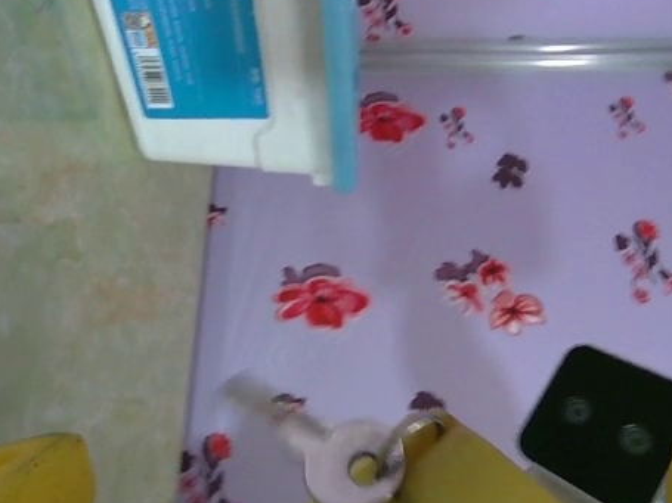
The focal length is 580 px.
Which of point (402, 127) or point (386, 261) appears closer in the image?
point (386, 261)

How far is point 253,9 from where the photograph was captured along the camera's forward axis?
39.9 centimetres

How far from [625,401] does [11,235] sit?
31.2 centimetres

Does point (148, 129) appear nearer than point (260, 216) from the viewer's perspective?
Yes

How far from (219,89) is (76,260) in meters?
0.161

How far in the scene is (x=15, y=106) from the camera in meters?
0.329

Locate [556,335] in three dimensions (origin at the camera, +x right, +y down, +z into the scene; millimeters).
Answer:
(271, 103, 697)

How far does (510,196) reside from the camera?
76.8 cm

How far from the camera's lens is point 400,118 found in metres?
0.823

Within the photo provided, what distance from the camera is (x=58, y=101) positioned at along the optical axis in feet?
1.229

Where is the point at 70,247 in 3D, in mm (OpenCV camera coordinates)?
(-172, -3, 387)

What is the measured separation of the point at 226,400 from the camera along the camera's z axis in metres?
0.693

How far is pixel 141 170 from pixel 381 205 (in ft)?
1.160

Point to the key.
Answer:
(341, 469)

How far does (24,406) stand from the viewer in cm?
33.4

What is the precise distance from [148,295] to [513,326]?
42.9 centimetres

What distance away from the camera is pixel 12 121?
0.326 meters

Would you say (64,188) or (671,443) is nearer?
(671,443)
